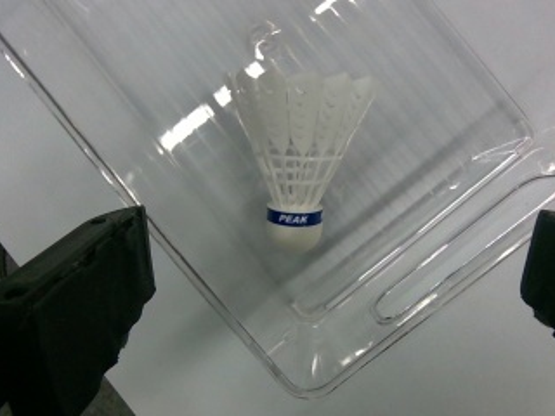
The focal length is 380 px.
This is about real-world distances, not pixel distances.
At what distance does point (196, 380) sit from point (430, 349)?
0.123 m

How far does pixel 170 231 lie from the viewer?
0.198 metres

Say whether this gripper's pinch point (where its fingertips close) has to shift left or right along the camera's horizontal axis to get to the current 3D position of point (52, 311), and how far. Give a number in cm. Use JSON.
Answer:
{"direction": "left", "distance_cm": 5.2}

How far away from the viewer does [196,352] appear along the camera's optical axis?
199 mm

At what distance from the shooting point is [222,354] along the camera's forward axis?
0.198 meters

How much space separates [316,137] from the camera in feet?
0.552

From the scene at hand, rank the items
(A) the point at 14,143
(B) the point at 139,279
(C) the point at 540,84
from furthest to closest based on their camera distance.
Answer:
(A) the point at 14,143 > (C) the point at 540,84 > (B) the point at 139,279

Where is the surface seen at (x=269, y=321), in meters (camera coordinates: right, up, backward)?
(-0.004, -0.059, -0.196)

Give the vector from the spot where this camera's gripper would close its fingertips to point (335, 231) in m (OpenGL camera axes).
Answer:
(0.013, -0.010, -0.080)

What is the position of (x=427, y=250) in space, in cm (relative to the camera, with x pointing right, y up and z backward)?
(7.7, -2.2, -18.8)

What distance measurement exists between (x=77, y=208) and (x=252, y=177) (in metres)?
0.093

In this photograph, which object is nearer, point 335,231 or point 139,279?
point 139,279

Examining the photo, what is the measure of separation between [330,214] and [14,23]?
189 mm

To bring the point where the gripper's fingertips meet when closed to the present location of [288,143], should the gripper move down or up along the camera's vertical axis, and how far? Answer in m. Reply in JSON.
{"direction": "up", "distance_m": 0.031}

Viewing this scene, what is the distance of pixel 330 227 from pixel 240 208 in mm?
47

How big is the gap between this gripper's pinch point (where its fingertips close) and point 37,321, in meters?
0.076

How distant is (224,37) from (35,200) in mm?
129

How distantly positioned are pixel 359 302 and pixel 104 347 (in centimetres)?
14.2

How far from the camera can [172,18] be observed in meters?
0.195

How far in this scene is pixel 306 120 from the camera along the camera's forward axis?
16.8 cm

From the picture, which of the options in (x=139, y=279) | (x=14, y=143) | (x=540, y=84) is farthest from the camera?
(x=14, y=143)

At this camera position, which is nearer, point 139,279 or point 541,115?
point 139,279

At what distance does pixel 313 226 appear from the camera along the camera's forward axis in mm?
173

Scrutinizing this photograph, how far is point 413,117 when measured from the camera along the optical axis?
0.186 m

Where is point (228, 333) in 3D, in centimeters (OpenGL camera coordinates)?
(-2.5, -6.5, -19.8)

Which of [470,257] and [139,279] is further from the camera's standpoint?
[470,257]

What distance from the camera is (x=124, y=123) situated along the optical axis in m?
0.198
